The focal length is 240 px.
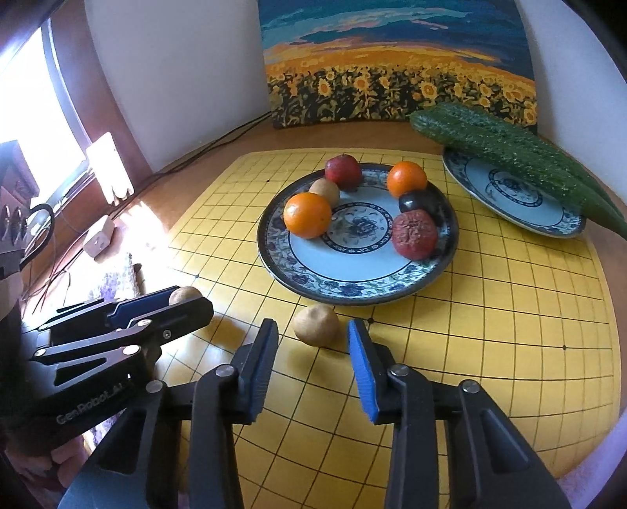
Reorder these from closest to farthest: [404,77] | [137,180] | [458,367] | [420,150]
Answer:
[458,367]
[420,150]
[404,77]
[137,180]

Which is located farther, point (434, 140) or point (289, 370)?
point (434, 140)

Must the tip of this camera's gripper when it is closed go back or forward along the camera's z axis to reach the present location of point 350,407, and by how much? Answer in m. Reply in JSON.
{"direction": "back", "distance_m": 0.023}

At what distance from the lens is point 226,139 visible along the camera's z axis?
0.419 m

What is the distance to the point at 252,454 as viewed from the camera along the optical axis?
95mm

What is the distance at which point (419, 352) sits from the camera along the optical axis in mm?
116

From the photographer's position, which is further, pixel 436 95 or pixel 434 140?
pixel 436 95

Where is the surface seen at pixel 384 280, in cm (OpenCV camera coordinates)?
(4.3, 1.1, 14.3)

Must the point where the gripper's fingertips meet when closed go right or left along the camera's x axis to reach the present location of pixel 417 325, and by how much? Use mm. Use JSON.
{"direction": "right", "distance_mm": 57}

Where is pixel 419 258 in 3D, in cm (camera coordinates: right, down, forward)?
(6.3, -0.3, 13.7)

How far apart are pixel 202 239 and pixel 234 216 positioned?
39 millimetres

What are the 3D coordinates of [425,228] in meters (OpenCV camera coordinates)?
(0.065, -0.020, 0.129)

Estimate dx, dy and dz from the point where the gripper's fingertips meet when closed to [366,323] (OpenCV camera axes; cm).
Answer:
(2.9, -0.2, 0.5)

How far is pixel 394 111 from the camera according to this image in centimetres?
31.6

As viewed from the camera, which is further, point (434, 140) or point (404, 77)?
point (404, 77)

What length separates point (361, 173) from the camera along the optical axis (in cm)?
21.3

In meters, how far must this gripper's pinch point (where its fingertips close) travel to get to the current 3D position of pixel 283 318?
0.027

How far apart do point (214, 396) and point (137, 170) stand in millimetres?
535

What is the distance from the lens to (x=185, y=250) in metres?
0.211

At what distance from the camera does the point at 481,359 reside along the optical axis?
103 mm

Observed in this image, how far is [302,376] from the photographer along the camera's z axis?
0.398ft

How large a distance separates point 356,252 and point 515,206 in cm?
16.3

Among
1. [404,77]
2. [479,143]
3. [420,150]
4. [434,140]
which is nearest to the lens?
[479,143]

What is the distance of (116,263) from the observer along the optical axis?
199 mm

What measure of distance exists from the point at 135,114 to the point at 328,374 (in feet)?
1.851

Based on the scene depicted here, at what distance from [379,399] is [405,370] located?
1.5 centimetres

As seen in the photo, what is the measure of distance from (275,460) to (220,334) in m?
0.088
